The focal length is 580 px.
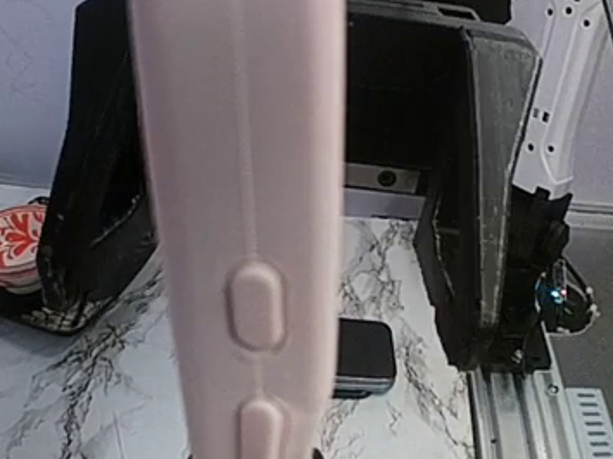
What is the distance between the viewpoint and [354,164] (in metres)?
0.171

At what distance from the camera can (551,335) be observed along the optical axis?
549mm

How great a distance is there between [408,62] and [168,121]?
0.118m

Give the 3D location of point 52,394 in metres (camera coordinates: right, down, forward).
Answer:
(-0.215, 0.147, 0.458)

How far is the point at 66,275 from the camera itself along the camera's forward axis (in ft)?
0.357

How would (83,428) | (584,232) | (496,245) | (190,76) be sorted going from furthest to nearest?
(584,232) → (83,428) → (496,245) → (190,76)

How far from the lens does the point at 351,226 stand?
0.691 meters

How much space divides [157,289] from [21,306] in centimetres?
14.1

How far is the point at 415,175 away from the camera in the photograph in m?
0.172

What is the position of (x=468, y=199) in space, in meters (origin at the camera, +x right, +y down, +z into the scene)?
(0.033, -0.006, 0.114)

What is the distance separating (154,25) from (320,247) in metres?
0.020

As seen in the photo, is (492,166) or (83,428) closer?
(492,166)

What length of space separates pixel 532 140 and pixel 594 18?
11.5cm

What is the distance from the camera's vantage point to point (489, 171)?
0.114 meters

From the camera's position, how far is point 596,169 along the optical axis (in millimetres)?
728

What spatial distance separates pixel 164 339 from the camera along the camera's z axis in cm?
52.6

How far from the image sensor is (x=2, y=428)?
16.48 inches

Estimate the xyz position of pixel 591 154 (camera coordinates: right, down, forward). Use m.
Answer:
(0.384, -0.092, 0.717)

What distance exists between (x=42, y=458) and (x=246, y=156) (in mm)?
456

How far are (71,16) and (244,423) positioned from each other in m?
0.759

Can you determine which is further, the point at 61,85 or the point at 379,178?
the point at 61,85

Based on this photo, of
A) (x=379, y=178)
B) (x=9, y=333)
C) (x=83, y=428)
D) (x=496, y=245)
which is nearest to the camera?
(x=496, y=245)

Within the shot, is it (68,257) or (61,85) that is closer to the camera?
(68,257)
